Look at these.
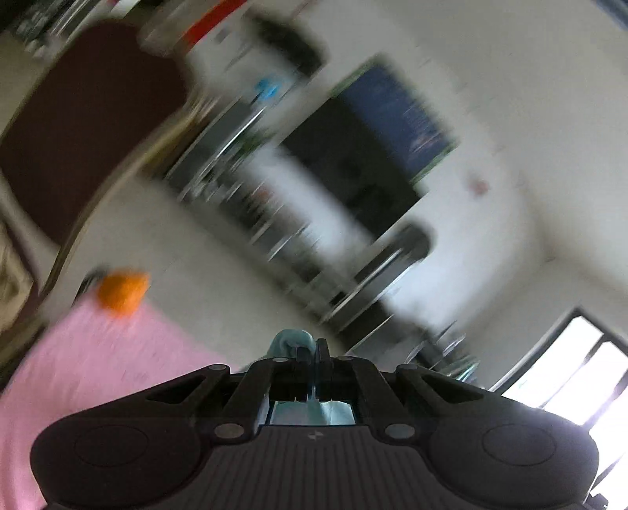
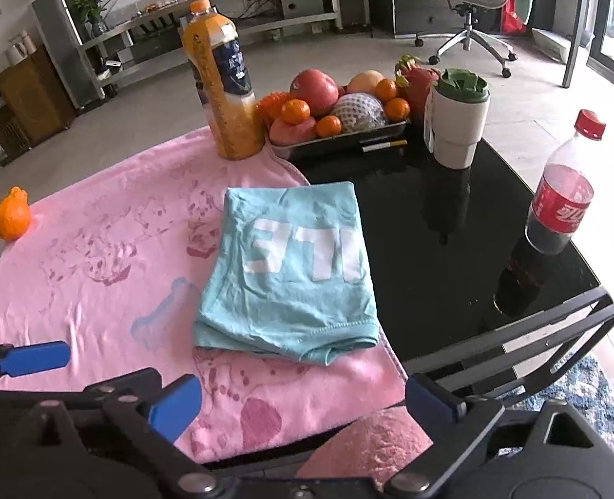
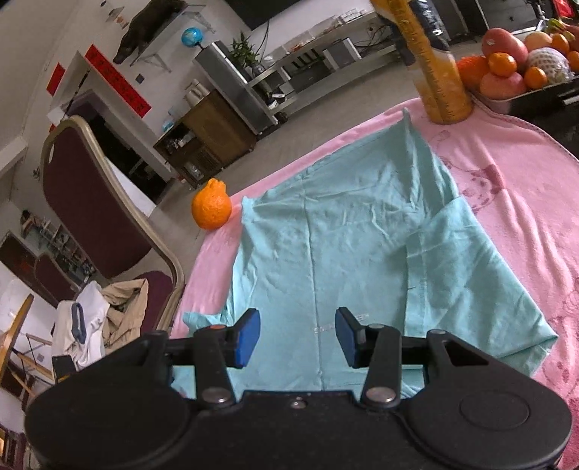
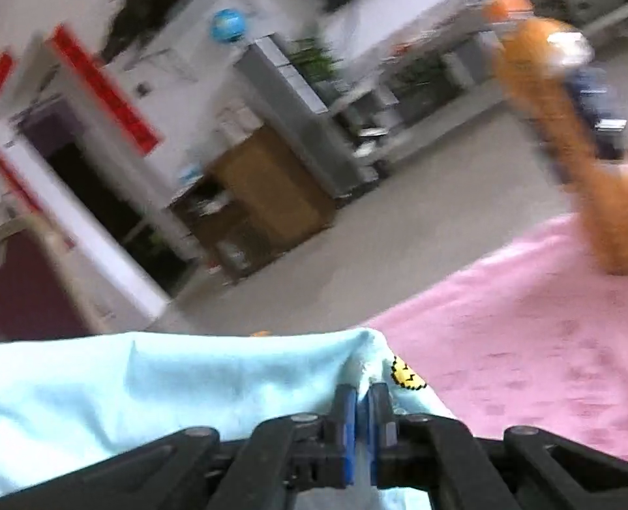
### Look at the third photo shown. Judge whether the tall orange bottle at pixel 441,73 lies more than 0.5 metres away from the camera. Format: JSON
{"estimate": false}

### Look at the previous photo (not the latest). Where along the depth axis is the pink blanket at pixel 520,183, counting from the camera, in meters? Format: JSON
{"estimate_m": 0.24}

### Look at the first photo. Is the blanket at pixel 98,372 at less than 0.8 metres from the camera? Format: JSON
{"estimate": true}

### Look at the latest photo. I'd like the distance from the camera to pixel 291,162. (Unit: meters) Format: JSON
{"estimate_m": 2.39}

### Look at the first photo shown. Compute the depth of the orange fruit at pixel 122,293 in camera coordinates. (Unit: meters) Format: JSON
{"estimate_m": 0.47}

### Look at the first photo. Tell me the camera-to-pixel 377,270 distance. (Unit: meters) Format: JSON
{"estimate_m": 2.47}

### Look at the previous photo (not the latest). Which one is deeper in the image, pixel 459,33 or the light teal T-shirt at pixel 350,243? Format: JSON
{"estimate": "pixel 459,33"}

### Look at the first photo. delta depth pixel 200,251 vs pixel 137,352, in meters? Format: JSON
{"estimate_m": 1.36}

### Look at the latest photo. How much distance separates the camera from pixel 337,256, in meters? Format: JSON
{"estimate_m": 2.09}

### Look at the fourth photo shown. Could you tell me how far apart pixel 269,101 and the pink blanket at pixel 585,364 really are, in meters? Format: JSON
{"estimate_m": 2.15}

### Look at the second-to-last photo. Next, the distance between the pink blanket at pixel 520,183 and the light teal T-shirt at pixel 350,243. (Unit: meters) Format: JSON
{"estimate_m": 0.23}

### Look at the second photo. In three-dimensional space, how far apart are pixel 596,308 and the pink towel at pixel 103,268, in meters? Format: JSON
{"estimate_m": 0.70}

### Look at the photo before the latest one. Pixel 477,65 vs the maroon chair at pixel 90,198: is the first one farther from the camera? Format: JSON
{"estimate": false}

